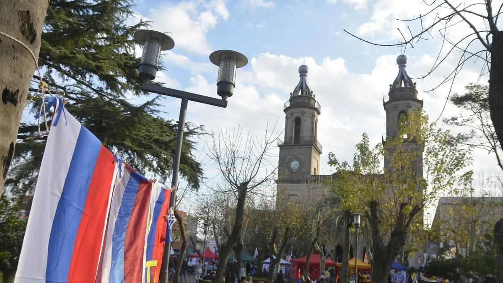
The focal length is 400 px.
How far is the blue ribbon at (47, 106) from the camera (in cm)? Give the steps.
Endpoints: (34, 117), (60, 97)
Physical size ~ 25.3 cm
Size in pixels = sqrt((60 - 34)**2 + (117 - 97)**2) = 33 px
Depth = focal length * physical size / size in pixels = 400 * 25.3 / 33 = 306.7 cm
